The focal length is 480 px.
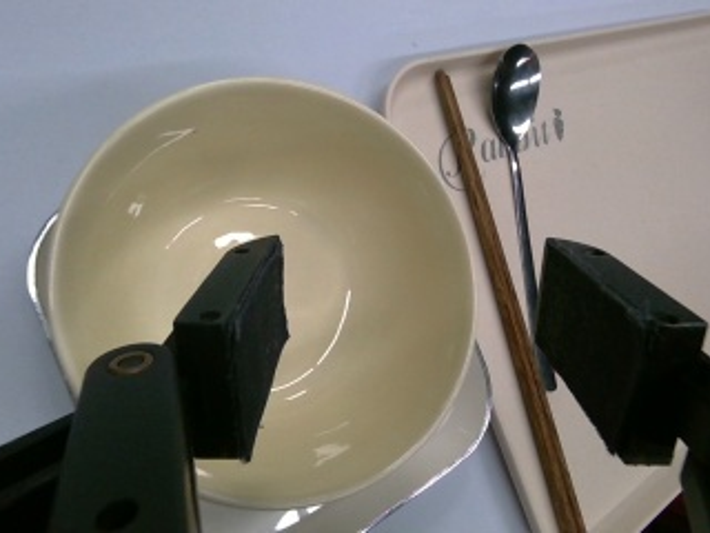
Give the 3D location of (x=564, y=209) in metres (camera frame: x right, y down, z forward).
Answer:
(0.122, -0.033, 0.277)

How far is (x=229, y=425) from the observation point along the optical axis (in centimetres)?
7.7

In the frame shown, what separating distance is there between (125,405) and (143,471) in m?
0.012

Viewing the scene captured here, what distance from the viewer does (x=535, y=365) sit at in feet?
0.797

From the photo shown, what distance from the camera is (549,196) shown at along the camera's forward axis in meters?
0.273

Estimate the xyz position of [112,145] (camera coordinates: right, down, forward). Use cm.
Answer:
(-6.1, -3.0, 12.1)

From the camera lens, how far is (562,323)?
0.096 metres

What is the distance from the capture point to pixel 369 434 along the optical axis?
0.496 feet

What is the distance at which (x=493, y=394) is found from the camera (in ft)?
0.766

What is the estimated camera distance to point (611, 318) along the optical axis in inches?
3.11

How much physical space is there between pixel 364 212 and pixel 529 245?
0.390 ft

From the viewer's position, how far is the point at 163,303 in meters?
0.175

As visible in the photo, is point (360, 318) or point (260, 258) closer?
point (260, 258)

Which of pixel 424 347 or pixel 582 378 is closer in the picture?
pixel 582 378

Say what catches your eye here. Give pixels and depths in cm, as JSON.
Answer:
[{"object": "bowl", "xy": [349, 265], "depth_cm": 19.8}]

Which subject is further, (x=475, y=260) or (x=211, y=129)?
(x=475, y=260)

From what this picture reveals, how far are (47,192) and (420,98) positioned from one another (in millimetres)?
170
